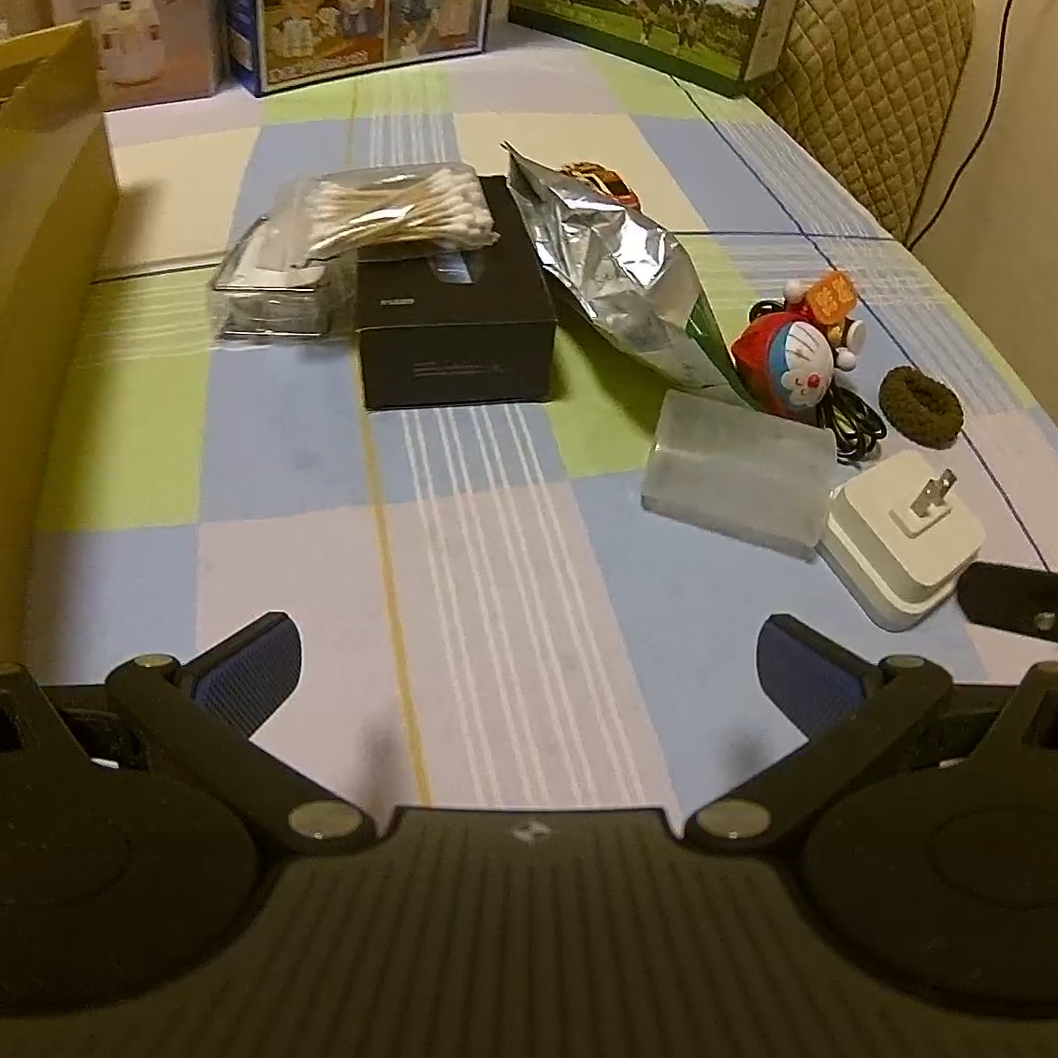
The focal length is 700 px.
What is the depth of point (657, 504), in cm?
26.8
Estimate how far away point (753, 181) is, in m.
0.476
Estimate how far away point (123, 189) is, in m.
0.389
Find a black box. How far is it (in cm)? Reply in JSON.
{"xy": [447, 328], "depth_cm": 26.7}
